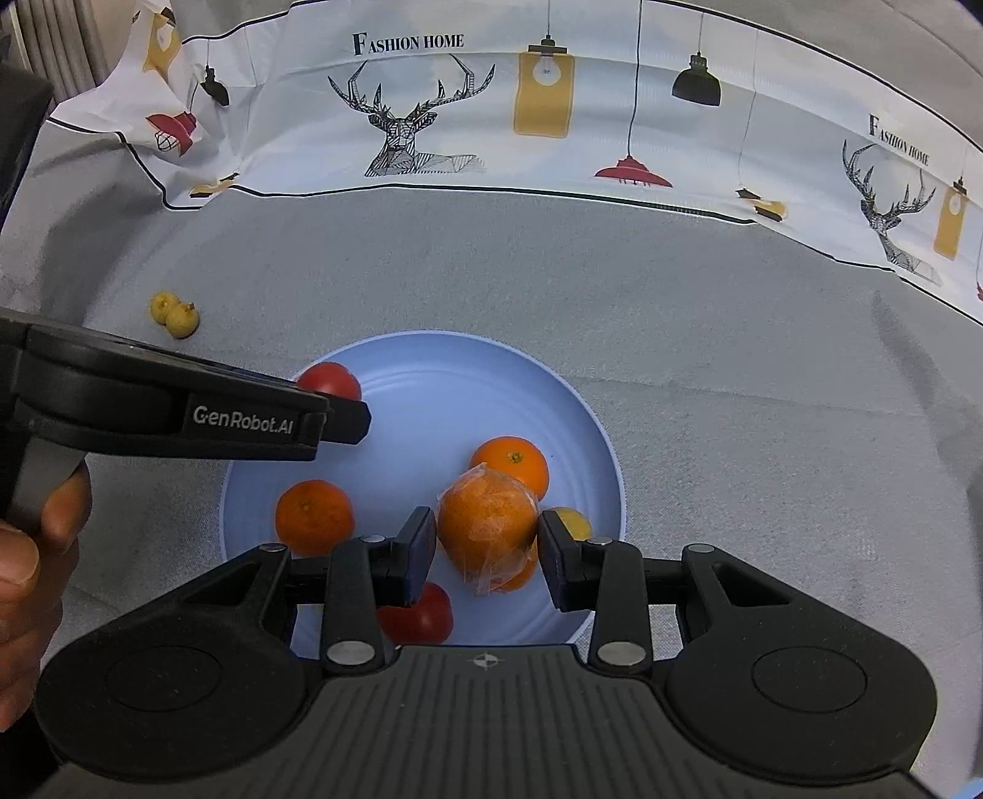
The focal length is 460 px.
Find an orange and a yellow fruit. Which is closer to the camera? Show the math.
Orange: at (513, 456), depth ≈ 21.2 cm
Yellow fruit: at (161, 300), depth ≈ 29.1 cm
Comparison: 21.2 < 29.1
Answer: orange
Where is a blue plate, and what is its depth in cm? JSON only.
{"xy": [438, 392], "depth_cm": 26.2}
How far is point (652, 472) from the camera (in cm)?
23.9
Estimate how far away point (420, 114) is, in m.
0.433
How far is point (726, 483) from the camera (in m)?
0.234
